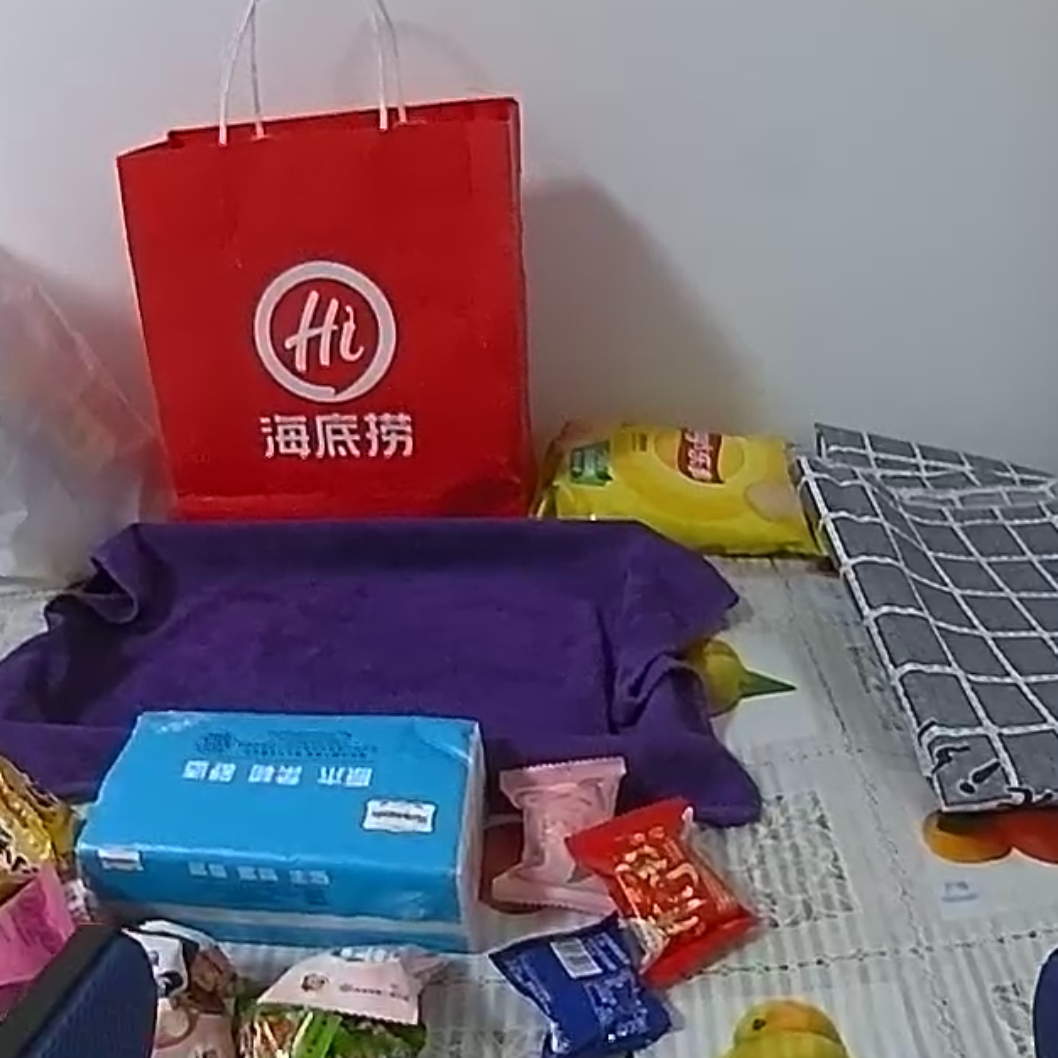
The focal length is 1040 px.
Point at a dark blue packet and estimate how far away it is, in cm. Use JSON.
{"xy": [578, 974], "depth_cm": 37.5}
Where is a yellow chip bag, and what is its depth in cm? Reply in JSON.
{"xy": [702, 487], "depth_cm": 65.1}
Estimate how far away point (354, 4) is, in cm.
56.5
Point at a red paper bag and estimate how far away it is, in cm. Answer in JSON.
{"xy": [325, 272], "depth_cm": 54.1}
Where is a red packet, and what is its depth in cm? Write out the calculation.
Pixel: (636, 852)
Opposite edges: (623, 815), (707, 961)
Size in the image = sqrt((707 - 623)^2 + (961 - 815)^2) = 168 px
True size ≈ 6.9 cm
Depth = focal length * true size / size in the image = 1040 * 6.9 / 168 = 42.7 cm
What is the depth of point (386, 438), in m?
0.597
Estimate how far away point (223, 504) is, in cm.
62.5
